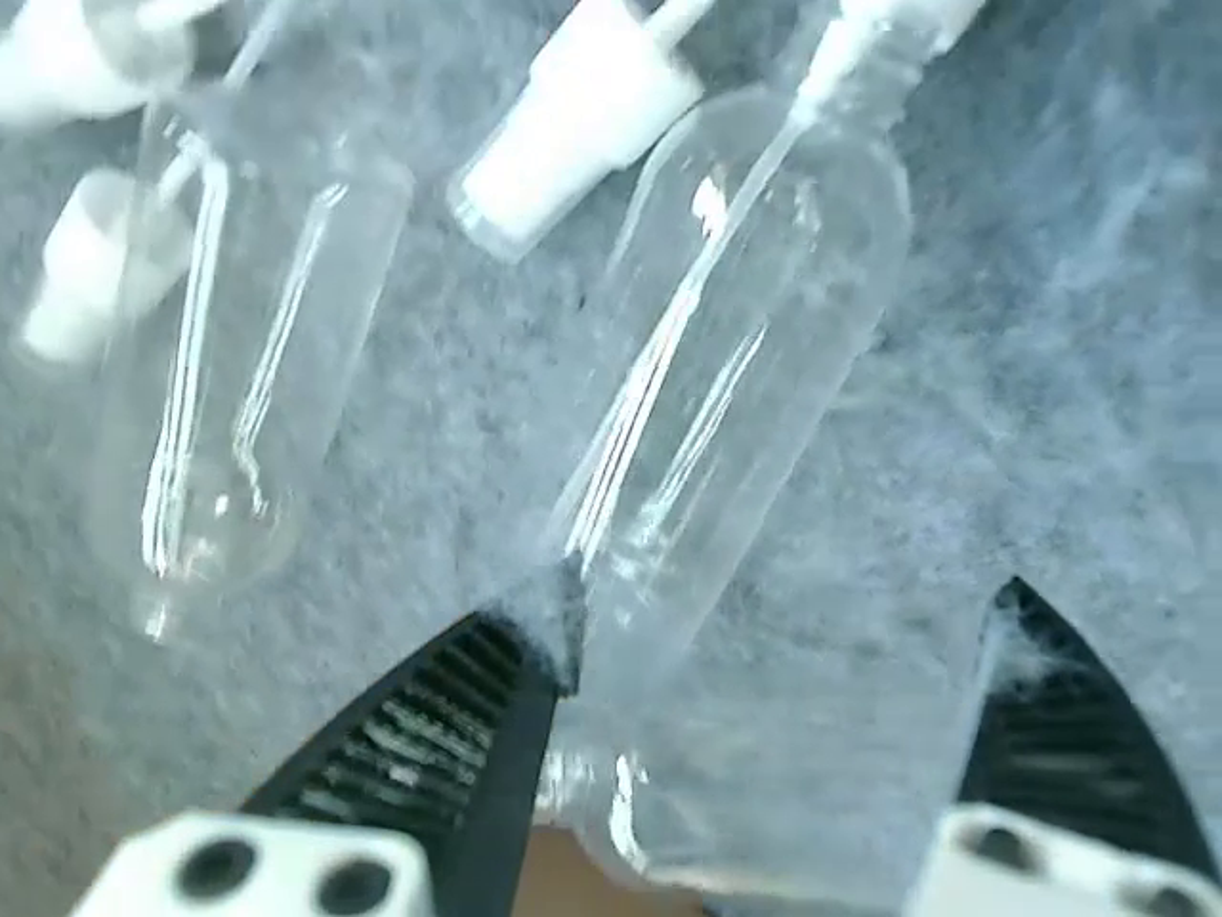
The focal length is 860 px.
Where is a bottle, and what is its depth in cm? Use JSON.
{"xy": [760, 249], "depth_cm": 15.0}
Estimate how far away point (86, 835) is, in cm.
27.2
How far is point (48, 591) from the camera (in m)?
0.233
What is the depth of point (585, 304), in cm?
16.3
